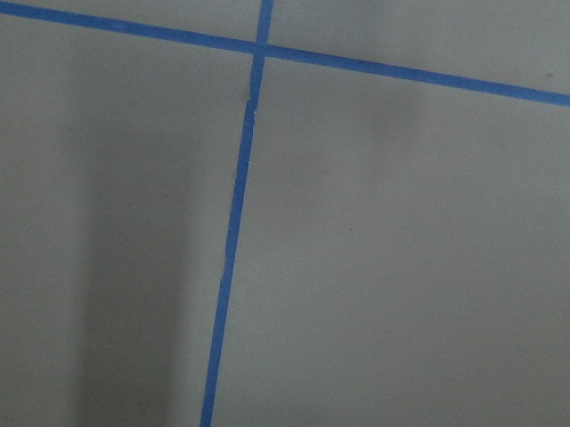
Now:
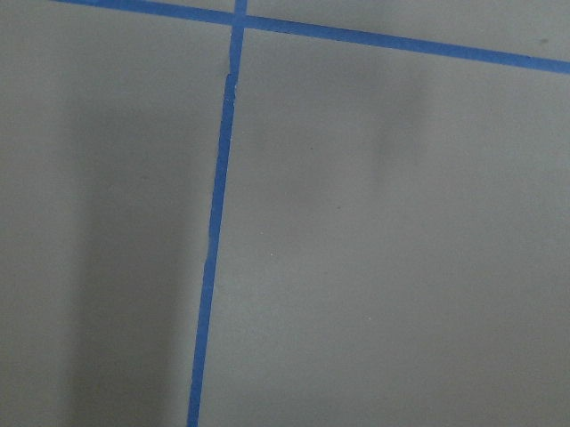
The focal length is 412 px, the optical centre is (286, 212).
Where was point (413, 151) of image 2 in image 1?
[422, 177]
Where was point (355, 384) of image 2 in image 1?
[362, 398]
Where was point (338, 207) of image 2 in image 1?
[350, 229]
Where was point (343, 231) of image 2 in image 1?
[353, 252]
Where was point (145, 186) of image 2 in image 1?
[166, 205]
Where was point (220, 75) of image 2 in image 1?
[240, 101]
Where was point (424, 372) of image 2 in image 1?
[427, 387]
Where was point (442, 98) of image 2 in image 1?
[451, 127]
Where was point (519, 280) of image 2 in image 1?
[520, 302]
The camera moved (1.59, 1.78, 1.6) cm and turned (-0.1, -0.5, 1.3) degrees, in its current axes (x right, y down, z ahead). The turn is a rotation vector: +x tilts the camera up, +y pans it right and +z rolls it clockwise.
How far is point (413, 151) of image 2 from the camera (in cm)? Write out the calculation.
Match in image 1: (422, 177)
Lens distortion: small
With the camera's turn undone = (422, 177) rotated by (0.1, 0.5, -1.3) degrees = (425, 173)
Disparity in y = 173 − 151 = 22 px
Pixels from centre = 173 − 212 = -39 px
Depth = (focal length × move down − pixels from centre × move ahead) / disparity = (412 × 1.78 − (-39) × 1.6) / 22 = (733.36 − (-62.4)) / 22 = 795.76 / 22 = 36.2 cm
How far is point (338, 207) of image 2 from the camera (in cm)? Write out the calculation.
Match in image 1: (350, 229)
Lens distortion: small
With the camera's turn undone = (350, 229) rotated by (0.1, 0.5, -1.3) degrees = (354, 227)
Disparity in y = 227 − 207 = 20 px
Pixels from centre = 227 − 212 = 15 px
Depth = (focal length × move down − pixels from centre × move ahead) / disparity = (412 × 1.78 − 15 × 1.6) / 20 = (733.36 − 24) / 20 = 709.36 / 20 = 35.5 cm
